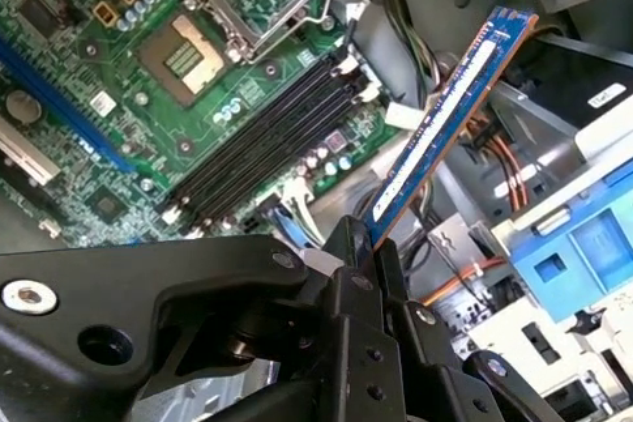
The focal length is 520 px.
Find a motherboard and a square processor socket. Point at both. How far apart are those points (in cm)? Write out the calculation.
Motherboard: at (148, 98), depth ≈ 31.9 cm
Square processor socket: at (176, 54), depth ≈ 30.9 cm
Gap in the image plane ≈ 3.1 cm
Depth gap = 31.9 − 30.9 = 1.0 cm
Distance = √(gap in the image plane² + depth gap²) = √(3.1² + 1.0²) = 3.3 cm
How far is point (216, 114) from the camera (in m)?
0.328
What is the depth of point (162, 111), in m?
0.326
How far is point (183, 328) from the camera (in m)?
0.095
